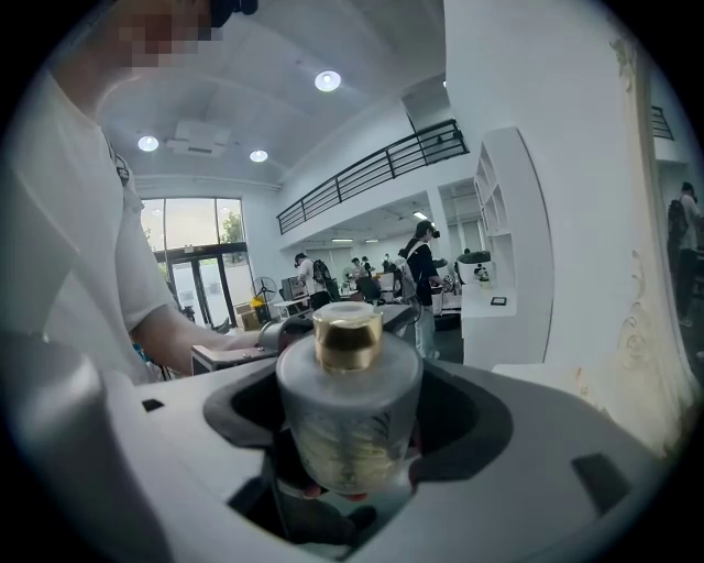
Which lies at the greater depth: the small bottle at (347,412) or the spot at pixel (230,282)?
The spot at pixel (230,282).
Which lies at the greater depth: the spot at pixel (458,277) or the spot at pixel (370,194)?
The spot at pixel (370,194).
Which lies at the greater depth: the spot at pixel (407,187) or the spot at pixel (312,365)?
The spot at pixel (407,187).
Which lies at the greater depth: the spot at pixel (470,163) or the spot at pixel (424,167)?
The spot at pixel (424,167).
